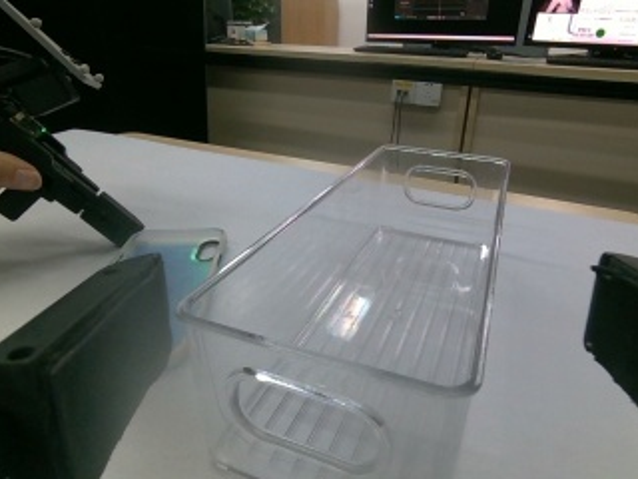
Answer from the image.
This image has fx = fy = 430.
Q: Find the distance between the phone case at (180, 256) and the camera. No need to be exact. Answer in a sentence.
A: Its depth is about 0.3 meters.
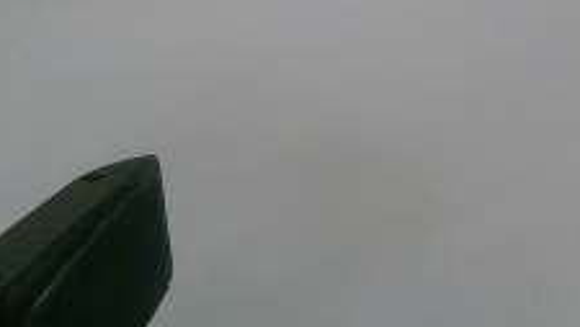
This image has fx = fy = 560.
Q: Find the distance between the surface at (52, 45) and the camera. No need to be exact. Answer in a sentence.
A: Its depth is about 0.3 meters.
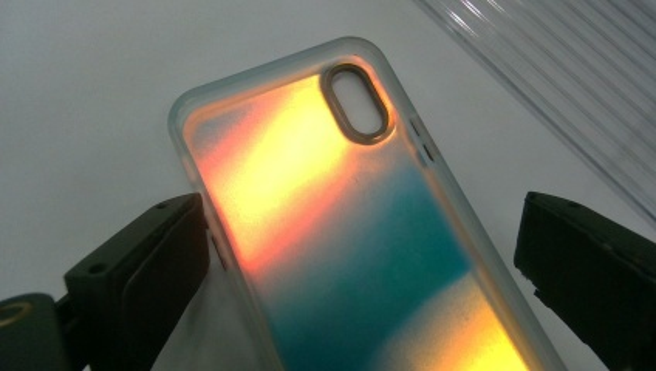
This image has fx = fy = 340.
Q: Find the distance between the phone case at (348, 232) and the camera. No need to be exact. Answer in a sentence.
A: Its depth is about 0.1 meters.
